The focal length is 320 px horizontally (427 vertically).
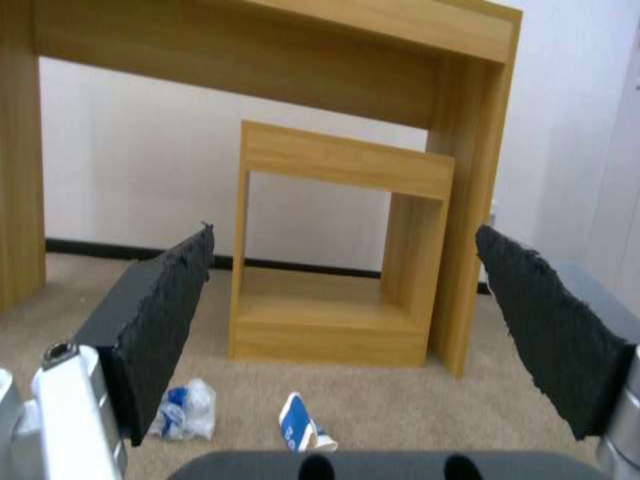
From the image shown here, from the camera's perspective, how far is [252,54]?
3.366 feet

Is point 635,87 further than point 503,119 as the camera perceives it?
Yes

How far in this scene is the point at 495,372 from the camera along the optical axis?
3.312ft

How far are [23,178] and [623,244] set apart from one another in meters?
2.063

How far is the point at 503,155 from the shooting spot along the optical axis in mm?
1569

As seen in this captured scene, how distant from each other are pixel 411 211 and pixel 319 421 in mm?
605

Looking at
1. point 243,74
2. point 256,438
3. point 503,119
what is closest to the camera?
point 256,438

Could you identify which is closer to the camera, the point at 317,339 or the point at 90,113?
the point at 317,339

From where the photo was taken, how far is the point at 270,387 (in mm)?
792

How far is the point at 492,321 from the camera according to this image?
1371mm

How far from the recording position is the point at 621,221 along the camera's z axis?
48.16 inches

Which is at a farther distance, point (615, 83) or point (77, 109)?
point (615, 83)

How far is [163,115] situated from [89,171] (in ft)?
1.112

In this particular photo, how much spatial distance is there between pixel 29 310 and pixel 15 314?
0.032m

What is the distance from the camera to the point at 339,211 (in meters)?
1.479

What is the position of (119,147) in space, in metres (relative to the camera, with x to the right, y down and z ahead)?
(-0.815, -0.279, 1.292)

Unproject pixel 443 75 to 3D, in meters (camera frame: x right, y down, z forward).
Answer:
(0.423, -0.426, 1.103)

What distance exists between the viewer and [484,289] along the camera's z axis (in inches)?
65.19

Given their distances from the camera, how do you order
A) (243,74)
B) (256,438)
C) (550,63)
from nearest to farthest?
(256,438), (243,74), (550,63)

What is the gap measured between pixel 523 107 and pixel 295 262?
48.53 inches

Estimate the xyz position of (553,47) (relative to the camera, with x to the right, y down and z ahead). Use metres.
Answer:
(1.115, -0.688, 1.519)

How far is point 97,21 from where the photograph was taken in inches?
37.36

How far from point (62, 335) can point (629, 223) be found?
1.895 meters
